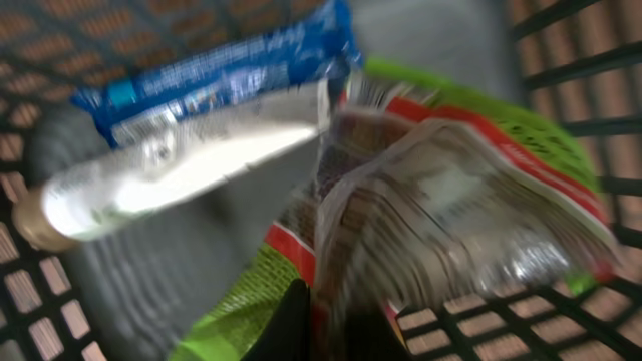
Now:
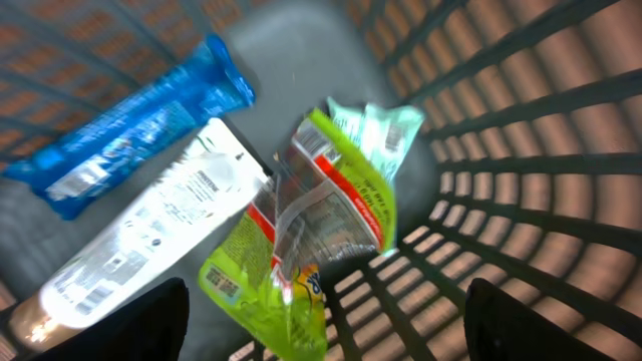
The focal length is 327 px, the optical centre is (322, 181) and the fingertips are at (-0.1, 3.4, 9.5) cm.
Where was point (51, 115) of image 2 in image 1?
[139, 47]
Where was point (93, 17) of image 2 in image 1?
out of view
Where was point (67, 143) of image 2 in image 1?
[145, 82]
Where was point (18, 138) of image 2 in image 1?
[97, 64]
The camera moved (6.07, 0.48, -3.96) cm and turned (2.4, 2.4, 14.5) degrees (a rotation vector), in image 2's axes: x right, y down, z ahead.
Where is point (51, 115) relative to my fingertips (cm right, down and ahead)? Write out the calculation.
Match in image 1: (139, 47)
Lens distortion: small
With the camera's turn undone = (139, 47) rotated by (-2.4, -2.4, -14.5) degrees = (97, 111)
Shift in x = 97 - 51 = 46 px
Pixels from centre = 97 - 322 = -225 px
Depth = (focal length · move right - pixels from centre · move ahead) / shift = (327 · 6.07 - (-225) · (-3.96)) / 46 = (1984.89 - 891) / 46 = 1093.89 / 46 = 23.8 cm
Right of the camera ≈ -20.0 cm
Down from the camera ≈ -4.9 cm
From the fingertips = (right, down, depth) - fingertips = (-20.0, -4.9, 23.8) - (-0.1, 3.4, 9.5) = (-19.9, -8.3, 14.3) cm
Between the fingers? no
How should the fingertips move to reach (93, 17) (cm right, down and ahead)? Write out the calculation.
Match in image 1: out of view, so can't triangulate
Depth by eye ≈ 19.2 cm
Right of the camera ≈ -13.6 cm
Down from the camera ≈ -9.8 cm
From the fingertips = (right, down, depth) - fingertips = (-13.6, -9.8, 19.2) - (-0.1, 3.4, 9.5) = (-13.5, -13.2, 9.7) cm
Between the fingers? no
